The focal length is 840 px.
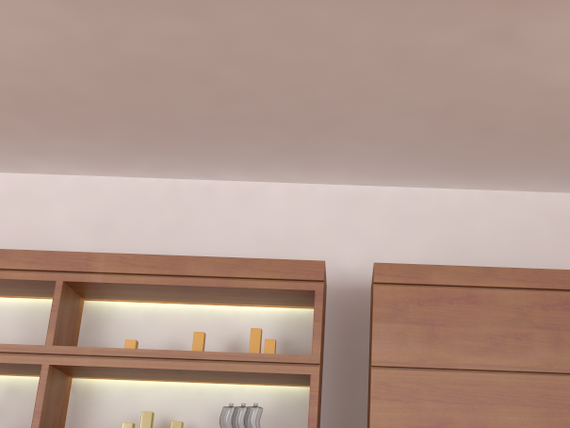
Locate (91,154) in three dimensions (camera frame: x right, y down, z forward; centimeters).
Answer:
(-86, -27, 381)

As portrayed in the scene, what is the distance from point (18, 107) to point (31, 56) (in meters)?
0.44

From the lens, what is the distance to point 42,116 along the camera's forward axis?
349 centimetres

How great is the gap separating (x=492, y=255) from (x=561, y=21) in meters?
1.42

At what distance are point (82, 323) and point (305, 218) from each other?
1.09 m

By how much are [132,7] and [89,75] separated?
1.70 ft

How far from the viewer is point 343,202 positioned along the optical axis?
3.91 metres

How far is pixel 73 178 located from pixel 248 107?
1.18 metres

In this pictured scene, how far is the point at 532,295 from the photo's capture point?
3.32 metres

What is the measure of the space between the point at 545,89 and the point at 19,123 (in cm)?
213

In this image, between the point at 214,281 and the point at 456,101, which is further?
the point at 214,281

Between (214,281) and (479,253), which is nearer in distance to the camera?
(214,281)

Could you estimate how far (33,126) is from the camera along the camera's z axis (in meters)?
3.59

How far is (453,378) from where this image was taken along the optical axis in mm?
3220

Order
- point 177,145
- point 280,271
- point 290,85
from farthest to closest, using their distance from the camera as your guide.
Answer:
point 177,145
point 280,271
point 290,85

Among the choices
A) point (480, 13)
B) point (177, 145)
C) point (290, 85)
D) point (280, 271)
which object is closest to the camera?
point (480, 13)

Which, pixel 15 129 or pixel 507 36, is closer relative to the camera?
pixel 507 36

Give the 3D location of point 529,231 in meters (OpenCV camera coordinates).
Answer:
(1.13, 0.08, 3.80)

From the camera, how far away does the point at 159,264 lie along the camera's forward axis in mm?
3469

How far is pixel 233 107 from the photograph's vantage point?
329 centimetres

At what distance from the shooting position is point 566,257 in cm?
374

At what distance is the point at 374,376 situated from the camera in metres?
3.24

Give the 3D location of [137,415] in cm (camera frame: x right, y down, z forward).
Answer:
(-62, 84, 355)
